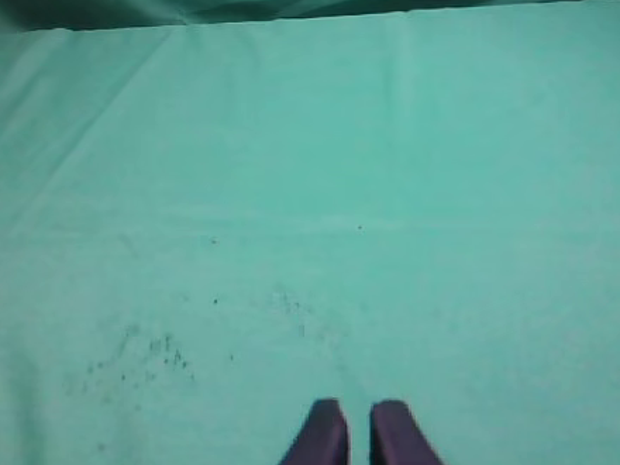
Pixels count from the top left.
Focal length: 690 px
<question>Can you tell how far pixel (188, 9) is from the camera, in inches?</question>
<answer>Approx. 29.0 inches.</answer>
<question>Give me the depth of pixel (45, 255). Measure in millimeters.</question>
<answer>Approx. 407 millimeters.</answer>
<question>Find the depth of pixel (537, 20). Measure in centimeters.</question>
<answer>Approx. 57.9 centimeters.</answer>
